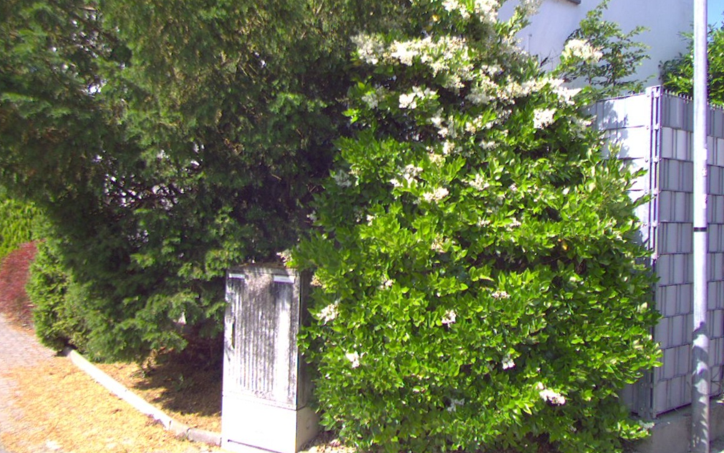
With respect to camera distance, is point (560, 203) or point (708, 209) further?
point (708, 209)

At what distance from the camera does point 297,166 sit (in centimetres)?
416

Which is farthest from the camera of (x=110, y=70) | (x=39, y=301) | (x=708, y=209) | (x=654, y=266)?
(x=39, y=301)

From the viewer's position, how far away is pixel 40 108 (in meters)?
3.61

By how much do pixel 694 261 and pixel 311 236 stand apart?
2.61 metres

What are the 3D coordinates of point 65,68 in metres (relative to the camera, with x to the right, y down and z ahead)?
(-1.80, -0.92, 3.66)

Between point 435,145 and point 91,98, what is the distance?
2.17 meters

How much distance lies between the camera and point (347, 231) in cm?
386

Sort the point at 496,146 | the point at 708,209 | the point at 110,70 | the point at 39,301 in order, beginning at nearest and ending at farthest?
the point at 110,70
the point at 496,146
the point at 708,209
the point at 39,301

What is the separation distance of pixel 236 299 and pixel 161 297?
0.53 meters

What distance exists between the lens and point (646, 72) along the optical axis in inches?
457

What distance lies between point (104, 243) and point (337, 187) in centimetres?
172

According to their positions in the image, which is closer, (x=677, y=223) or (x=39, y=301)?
(x=677, y=223)

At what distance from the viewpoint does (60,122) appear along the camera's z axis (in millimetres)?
3726

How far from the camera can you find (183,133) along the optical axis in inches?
142

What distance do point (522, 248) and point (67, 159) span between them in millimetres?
3035

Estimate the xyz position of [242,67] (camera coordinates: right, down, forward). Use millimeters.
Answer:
(-784, -1004, 4026)

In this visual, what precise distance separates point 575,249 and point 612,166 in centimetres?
86

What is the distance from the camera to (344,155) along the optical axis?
11.8 feet

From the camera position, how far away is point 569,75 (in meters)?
4.25

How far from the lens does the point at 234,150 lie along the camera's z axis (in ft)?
13.2

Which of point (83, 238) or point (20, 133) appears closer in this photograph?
point (20, 133)

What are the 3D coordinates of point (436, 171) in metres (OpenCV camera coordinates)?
(0.45, -0.31, 3.73)
